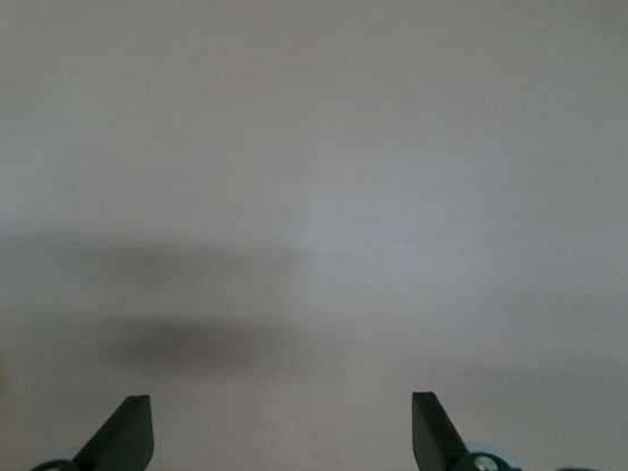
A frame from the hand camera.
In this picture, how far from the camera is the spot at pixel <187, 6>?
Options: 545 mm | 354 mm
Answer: 354 mm
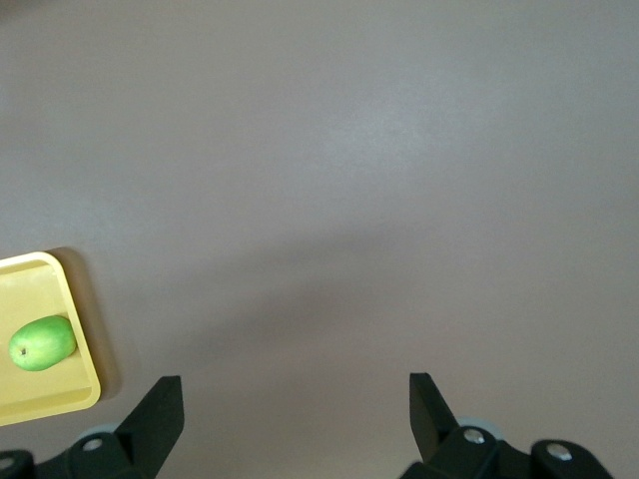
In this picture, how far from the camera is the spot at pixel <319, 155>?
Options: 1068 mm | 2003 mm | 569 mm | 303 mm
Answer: 569 mm
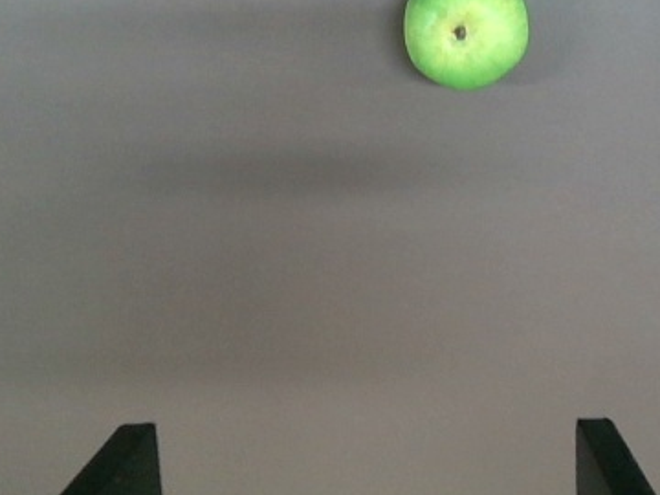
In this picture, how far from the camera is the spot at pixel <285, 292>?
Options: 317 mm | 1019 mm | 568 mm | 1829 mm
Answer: 568 mm
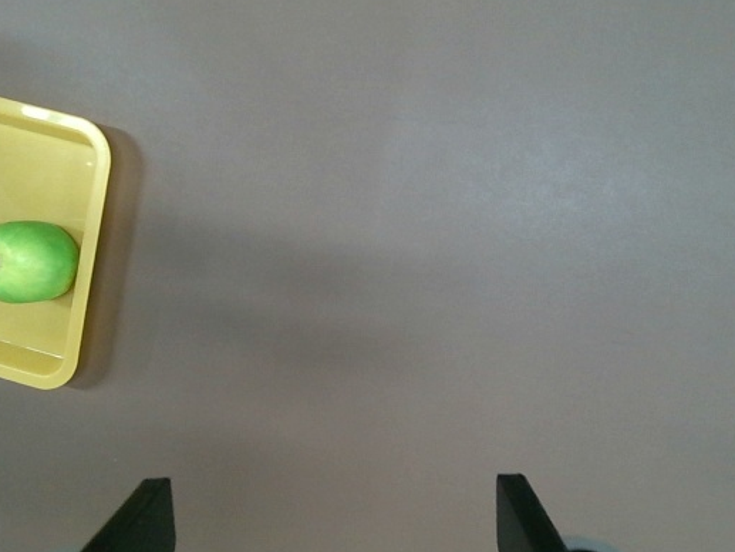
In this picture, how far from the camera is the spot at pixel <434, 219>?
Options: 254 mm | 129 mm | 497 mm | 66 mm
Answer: 497 mm
